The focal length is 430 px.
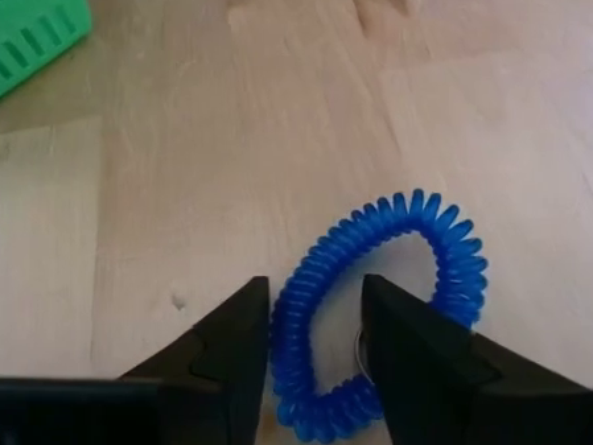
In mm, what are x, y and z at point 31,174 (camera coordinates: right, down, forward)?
(-86, -15, 132)

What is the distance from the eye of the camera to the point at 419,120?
131mm

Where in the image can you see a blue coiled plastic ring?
[293,328]

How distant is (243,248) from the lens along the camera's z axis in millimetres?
118

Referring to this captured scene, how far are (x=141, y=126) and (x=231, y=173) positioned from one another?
0.037 meters

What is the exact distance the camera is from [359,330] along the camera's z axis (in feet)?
0.354

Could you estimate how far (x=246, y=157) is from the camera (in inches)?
5.11

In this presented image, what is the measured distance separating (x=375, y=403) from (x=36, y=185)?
11.8 cm

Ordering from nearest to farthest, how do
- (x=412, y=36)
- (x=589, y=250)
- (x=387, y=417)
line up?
(x=387, y=417) < (x=589, y=250) < (x=412, y=36)

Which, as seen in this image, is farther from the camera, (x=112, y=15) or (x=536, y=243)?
(x=112, y=15)

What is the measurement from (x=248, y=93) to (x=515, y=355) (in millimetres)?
108

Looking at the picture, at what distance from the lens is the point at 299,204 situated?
0.123m

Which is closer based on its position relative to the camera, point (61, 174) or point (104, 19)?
point (61, 174)

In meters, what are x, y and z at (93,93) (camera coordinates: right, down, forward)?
(-0.071, -0.045, 0.144)

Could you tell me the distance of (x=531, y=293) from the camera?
0.358 feet

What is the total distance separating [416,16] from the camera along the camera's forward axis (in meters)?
0.148

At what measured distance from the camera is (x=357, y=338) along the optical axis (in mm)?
107

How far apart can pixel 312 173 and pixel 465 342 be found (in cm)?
6.8
